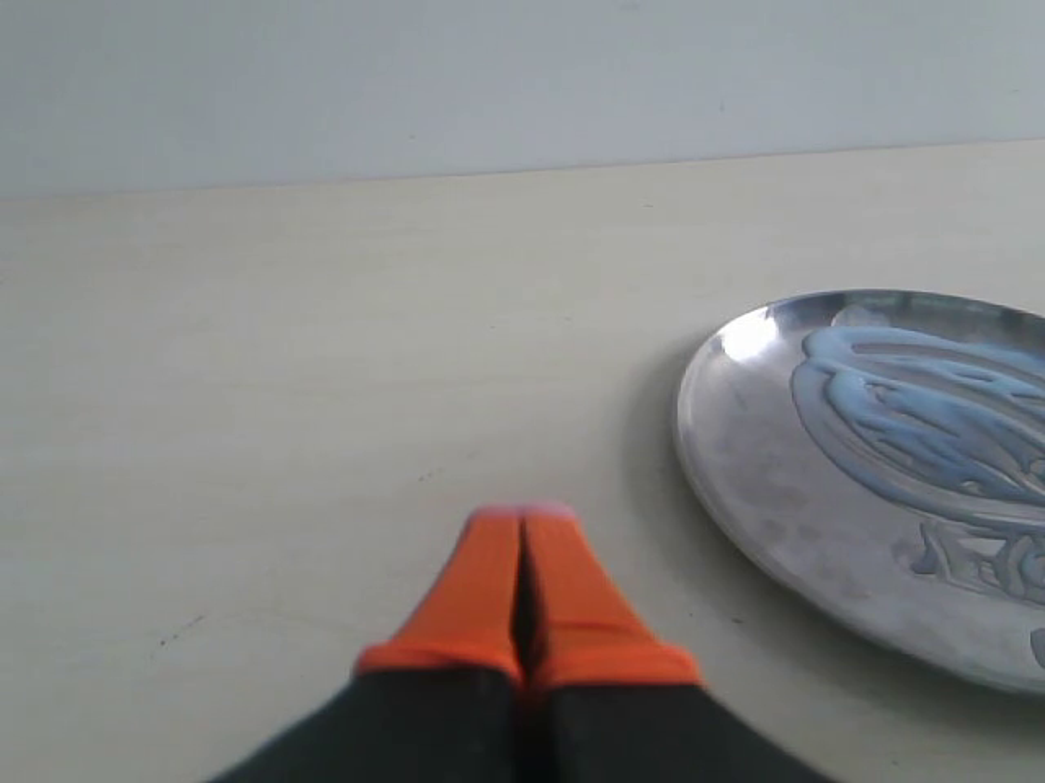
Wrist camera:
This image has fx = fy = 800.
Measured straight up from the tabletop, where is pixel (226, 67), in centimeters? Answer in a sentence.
Pixel (226, 67) is 9.1 cm above the tabletop.
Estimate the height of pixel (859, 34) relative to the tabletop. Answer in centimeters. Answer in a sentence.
Relative to the tabletop, the height of pixel (859, 34) is 9.1 cm.
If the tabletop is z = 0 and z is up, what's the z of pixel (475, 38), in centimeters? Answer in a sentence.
Pixel (475, 38) is 10.3 cm above the tabletop.
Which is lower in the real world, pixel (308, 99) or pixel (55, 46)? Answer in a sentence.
The one that's lower is pixel (308, 99).
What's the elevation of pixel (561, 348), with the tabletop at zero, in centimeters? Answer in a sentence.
Measured up from the tabletop, pixel (561, 348) is at 0.0 cm.
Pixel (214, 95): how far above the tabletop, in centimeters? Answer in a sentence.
Relative to the tabletop, the height of pixel (214, 95) is 7.1 cm.
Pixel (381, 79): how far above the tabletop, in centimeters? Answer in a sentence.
Relative to the tabletop, the height of pixel (381, 79) is 7.8 cm.
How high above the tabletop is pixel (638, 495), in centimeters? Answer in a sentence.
Pixel (638, 495) is 0.0 cm above the tabletop.
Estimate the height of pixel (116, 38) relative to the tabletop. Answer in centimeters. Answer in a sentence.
Relative to the tabletop, the height of pixel (116, 38) is 11.3 cm.
